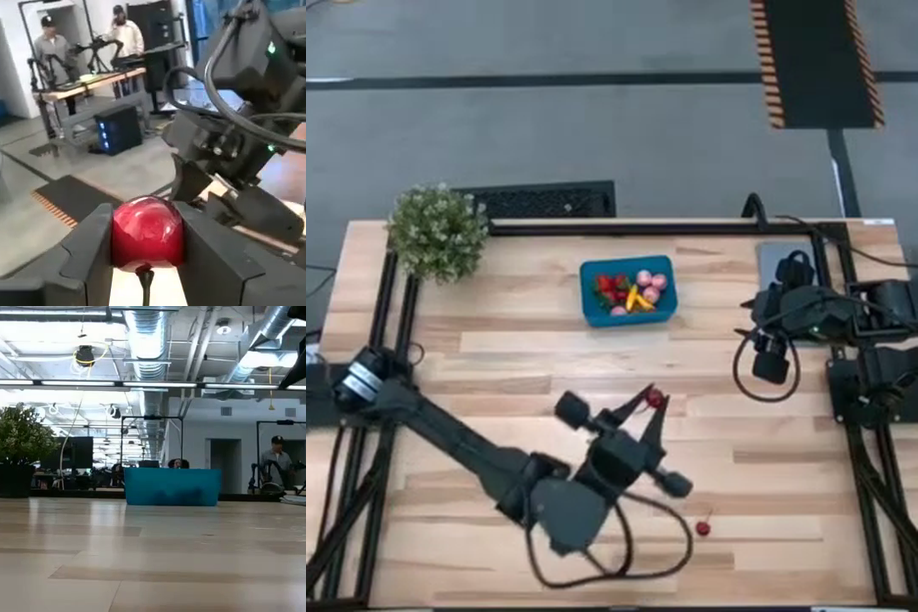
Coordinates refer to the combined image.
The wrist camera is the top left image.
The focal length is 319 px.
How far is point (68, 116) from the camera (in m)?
3.695
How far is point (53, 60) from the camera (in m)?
3.703
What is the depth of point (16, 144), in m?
4.994
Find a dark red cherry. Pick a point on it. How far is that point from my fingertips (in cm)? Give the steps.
Where the fingertips would meet: at (141, 217), depth ≈ 11.0 cm
Dark red cherry: at (145, 231), depth ≈ 8.7 cm
Ahead = object depth - fingertip depth = 8.7 - 11.0 = -2.3 cm
Right of the fingertips ≈ -0.1 cm
Down from the fingertips ≈ 0.0 cm
Total distance = √(ahead² + right² + down²) = √((-2.3)² + (-0.1)² + 0.0²) = 2.3 cm
